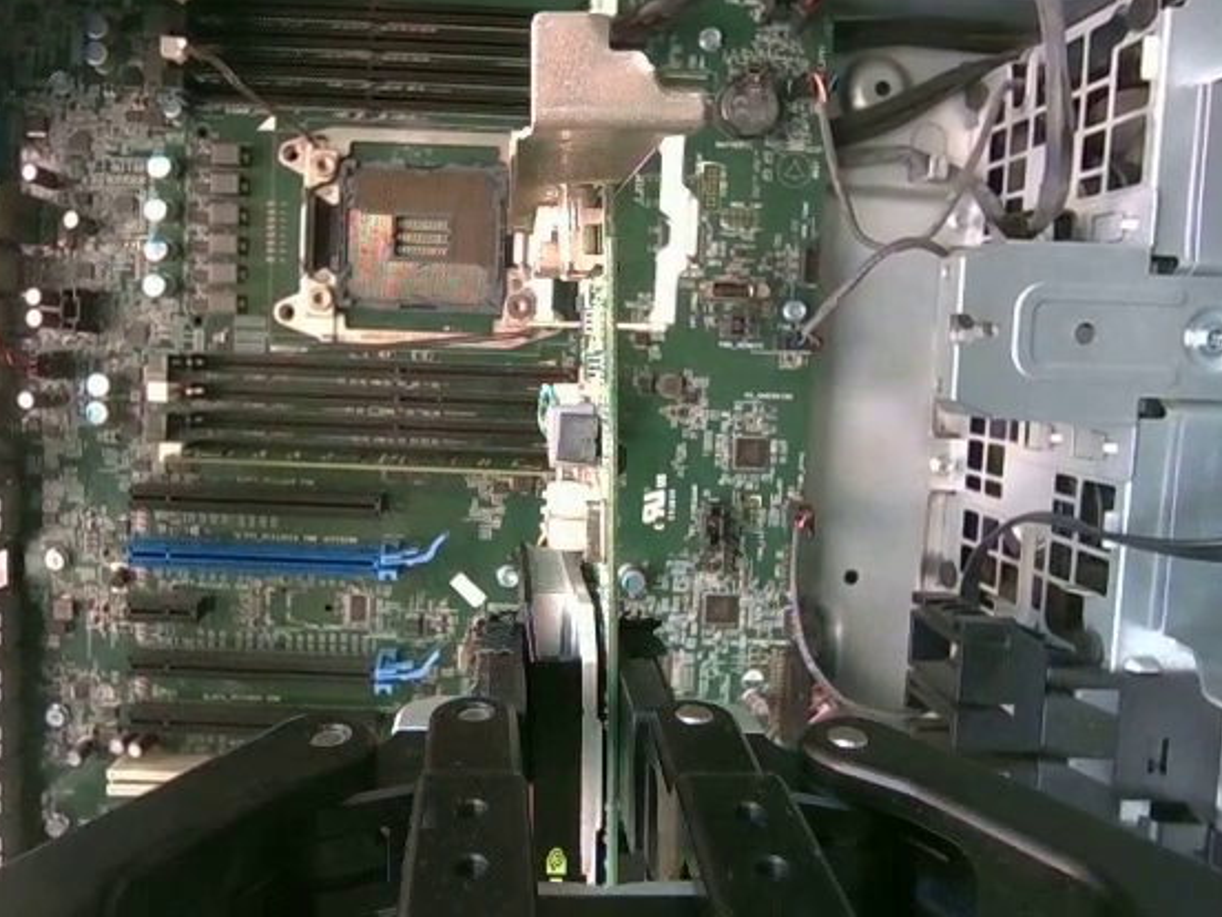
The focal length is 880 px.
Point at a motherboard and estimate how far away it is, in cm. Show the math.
Pixel: (322, 386)
Opposite edges: (17, 398), (807, 421)
Apparent size = sqrt((807 - 17)^2 + (421 - 398)^2) = 790 px
True size ≈ 28.0 cm
Depth = focal length * true size / apparent size = 880 * 28.0 / 790 = 31.2 cm
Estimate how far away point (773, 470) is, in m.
0.319
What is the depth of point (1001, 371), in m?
0.237
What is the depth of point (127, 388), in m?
0.312
